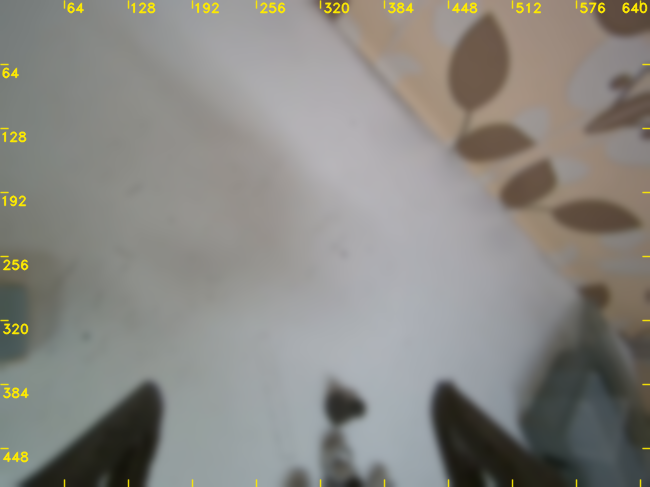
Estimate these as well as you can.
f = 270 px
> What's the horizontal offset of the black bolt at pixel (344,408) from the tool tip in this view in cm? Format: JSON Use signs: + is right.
{"right_cm": 3.9}
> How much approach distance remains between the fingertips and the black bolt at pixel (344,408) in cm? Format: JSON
{"estimate_cm": 8.0}
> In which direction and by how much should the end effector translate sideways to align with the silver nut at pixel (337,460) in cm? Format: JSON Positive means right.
{"right_cm": 3.3}
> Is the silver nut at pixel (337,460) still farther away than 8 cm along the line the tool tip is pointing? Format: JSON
{"estimate": false}
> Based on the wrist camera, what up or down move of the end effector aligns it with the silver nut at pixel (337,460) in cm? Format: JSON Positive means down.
{"down_cm": 15.7}
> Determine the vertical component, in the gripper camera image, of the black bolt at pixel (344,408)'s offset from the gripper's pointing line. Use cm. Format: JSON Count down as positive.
{"down_cm": 12.5}
